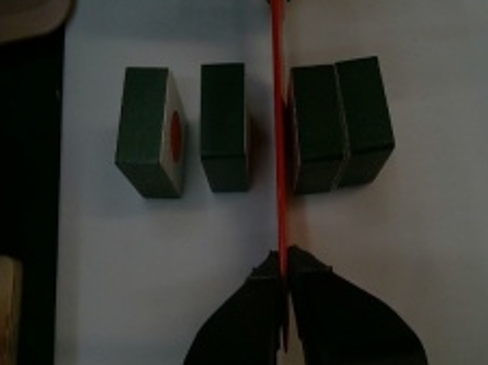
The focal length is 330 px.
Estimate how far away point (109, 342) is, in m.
0.169
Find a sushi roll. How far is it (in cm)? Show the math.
Pixel: (223, 126)
Edge pixels: (202, 128), (246, 126)
Size in pixels = √((246 - 202)² + (128 - 126)²) = 44 px
True size ≈ 2.0 cm
Depth = focal length × true size / size in pixels = 330 × 2.0 / 44 = 15.0 cm
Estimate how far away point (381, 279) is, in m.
0.177
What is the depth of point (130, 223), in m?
0.181
